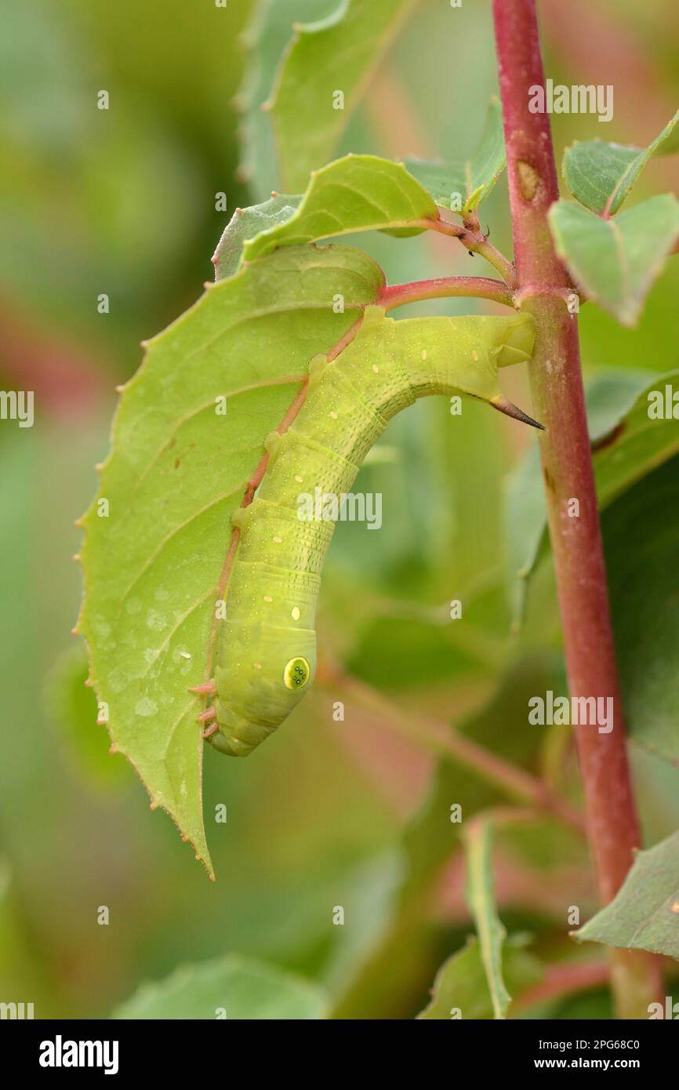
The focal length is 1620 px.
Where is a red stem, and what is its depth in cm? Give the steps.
Location: (446, 290)
Edge pixels: (380, 294), (508, 288)
Size in the image = sqrt((508 - 380)**2 + (294 - 288)**2) = 128 px
Actual size ~ 1.5 cm
Distance = focal length * actual size / size in the image = 1620 * 1.5 / 128 = 19.0 cm
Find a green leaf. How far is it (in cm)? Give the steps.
Location: (196, 499)
Edge pixels: (122, 752), (279, 251)
Size in the image = sqrt((279 - 122)**2 + (752 - 251)**2) = 525 px
Actual size ~ 6.1 cm
Distance = focal length * actual size / size in the image = 1620 * 6.1 / 525 = 18.8 cm
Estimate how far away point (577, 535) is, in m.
0.20
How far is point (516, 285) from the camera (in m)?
0.19
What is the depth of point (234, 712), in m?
0.20
